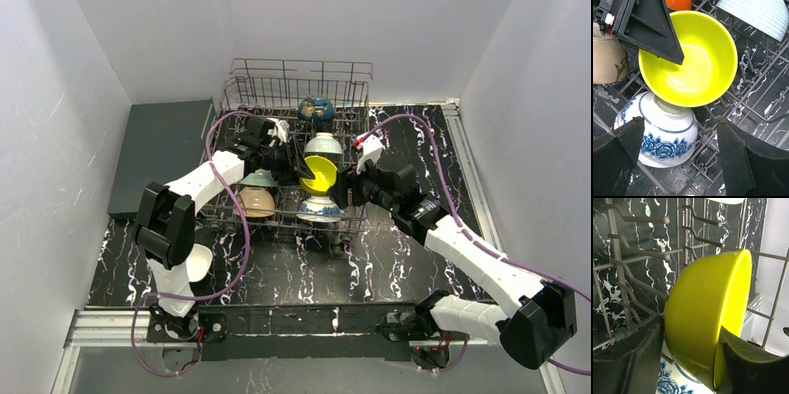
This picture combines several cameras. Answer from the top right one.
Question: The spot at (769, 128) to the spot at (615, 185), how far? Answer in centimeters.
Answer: 29.8 cm

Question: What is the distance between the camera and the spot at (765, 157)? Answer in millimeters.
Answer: 63 mm

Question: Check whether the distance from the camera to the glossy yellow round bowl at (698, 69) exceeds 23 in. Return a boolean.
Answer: False

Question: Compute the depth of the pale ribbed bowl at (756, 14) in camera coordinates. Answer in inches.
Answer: 8.7 in

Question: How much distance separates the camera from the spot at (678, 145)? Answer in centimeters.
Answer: 21.0 cm

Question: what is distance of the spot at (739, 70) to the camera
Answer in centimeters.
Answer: 36.2 cm

